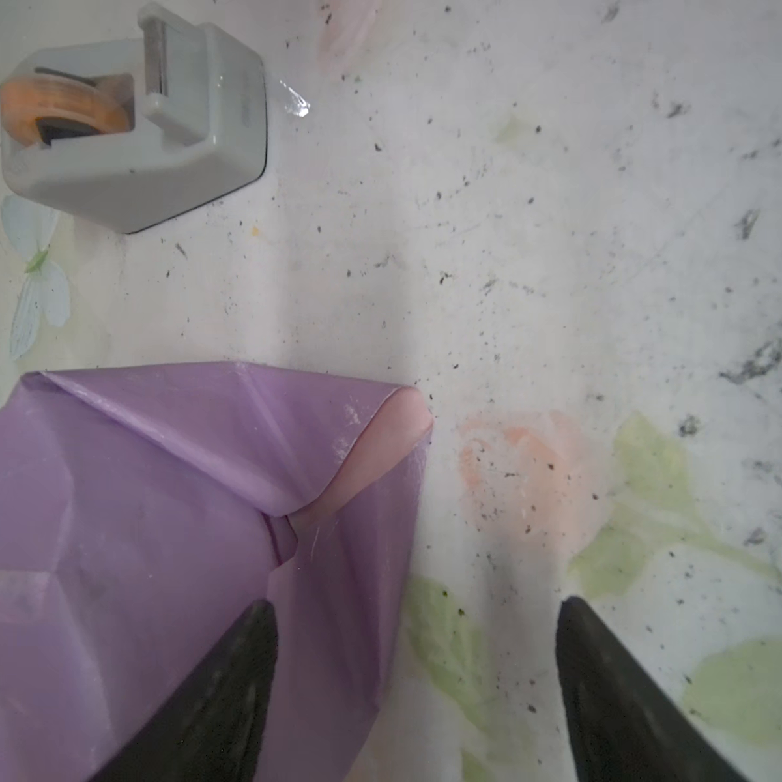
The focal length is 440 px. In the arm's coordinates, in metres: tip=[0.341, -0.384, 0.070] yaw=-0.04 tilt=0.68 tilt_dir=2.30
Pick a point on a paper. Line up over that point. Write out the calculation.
Paper: pixel (113, 507)
Spot straight below the gripper: (499, 543)
Gap right in the picture ≈ -0.085 m
Gap up in the picture ≈ 0.018 m
Picture right, in the arm's axes = (cos(yaw), sin(yaw)) = (cos(-0.04), sin(-0.04)) = (0.999, -0.040)
Picture up, in the arm's axes = (-sin(yaw), cos(yaw)) = (0.040, 0.999)
Move = gap right × picture right + gap up × picture up = -0.085 × (0.999, -0.040) + 0.018 × (0.040, 0.999) = (-0.084, 0.021) m
Goal = tip + move = (0.341, -0.384) + (-0.084, 0.021) = (0.257, -0.363) m
Distance to move = √((-0.084)² + 0.021²) = 0.087 m
Already lined up (within 0.02 m)? 0.087 ≥ 0.02, so no
